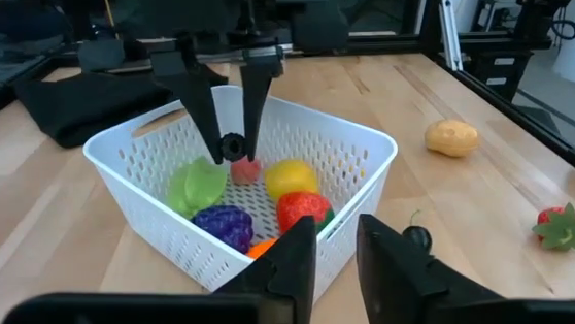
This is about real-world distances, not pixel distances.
Distance of the point at 345,302 relative to the point at 183,46? Round it.
21cm
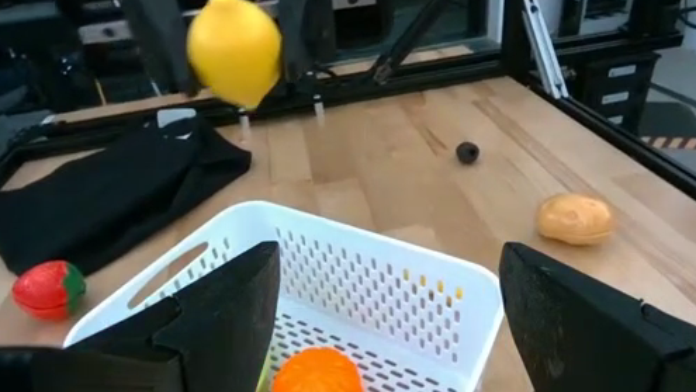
Distance of the point at 59,215 relative to the point at 128,256? Round it.
10cm
